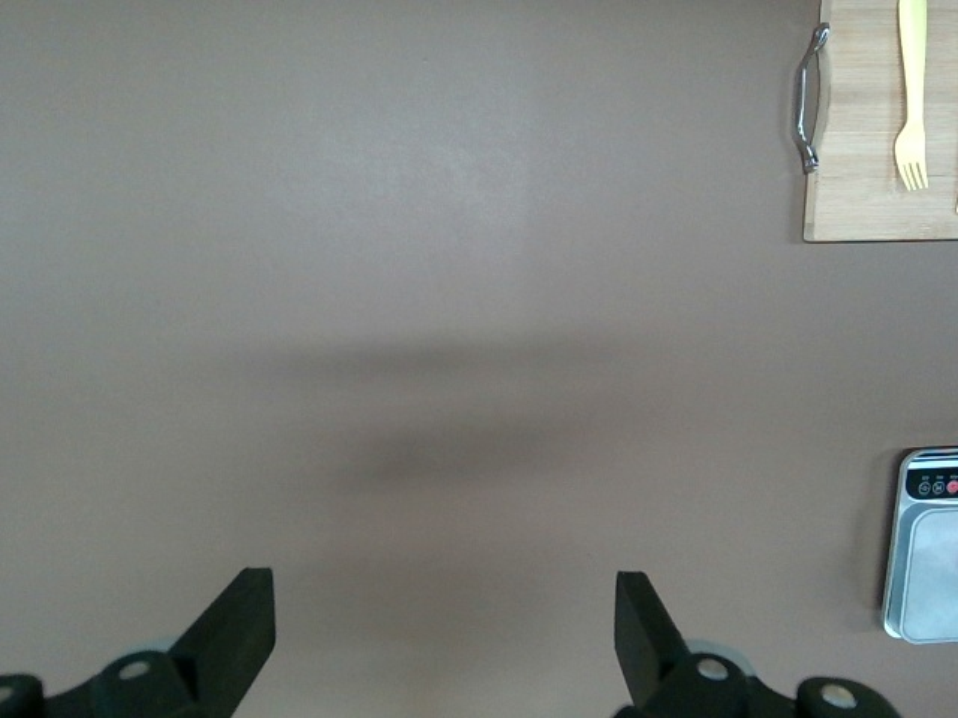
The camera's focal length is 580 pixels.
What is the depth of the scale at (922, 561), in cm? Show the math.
Actual span ~ 19.7 cm
Edges: (920, 449), (920, 642)
Span in the image = 642 - 449 = 193 px
Depth = focal length * actual span / span in the image = 580 * 19.7 / 193 = 59.2 cm
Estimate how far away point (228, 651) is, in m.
0.123
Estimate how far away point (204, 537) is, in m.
0.534
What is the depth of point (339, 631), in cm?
56.3
